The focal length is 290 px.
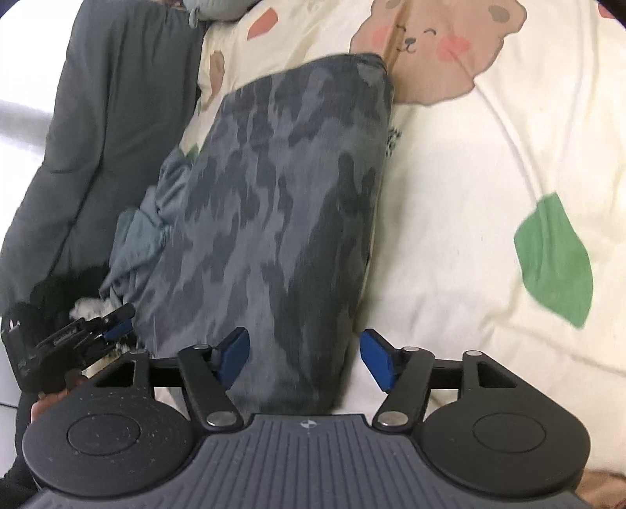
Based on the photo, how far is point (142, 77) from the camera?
49.7 centimetres

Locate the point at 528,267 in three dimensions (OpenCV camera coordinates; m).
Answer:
(0.112, 0.003, 0.121)

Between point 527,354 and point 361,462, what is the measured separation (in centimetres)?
12.0

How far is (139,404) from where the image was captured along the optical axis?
0.05m

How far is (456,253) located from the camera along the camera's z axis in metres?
0.15

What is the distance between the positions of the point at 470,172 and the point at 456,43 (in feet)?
0.42

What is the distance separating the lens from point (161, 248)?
1.497ft

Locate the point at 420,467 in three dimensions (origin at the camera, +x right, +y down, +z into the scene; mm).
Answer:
(20, 37, 41)

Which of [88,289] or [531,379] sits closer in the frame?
[531,379]

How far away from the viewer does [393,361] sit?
88 mm

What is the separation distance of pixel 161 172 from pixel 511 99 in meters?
0.52

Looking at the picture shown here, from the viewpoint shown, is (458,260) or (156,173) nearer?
(458,260)

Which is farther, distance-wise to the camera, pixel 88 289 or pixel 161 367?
pixel 88 289

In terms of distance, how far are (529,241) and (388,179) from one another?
0.10m

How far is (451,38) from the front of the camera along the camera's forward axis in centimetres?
16.8

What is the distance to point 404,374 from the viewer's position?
75 millimetres

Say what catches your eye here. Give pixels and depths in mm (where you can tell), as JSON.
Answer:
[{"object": "folded camo garment", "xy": [282, 204]}, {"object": "soft bed", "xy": [450, 196], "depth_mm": 157}]

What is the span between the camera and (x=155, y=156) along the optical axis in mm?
626
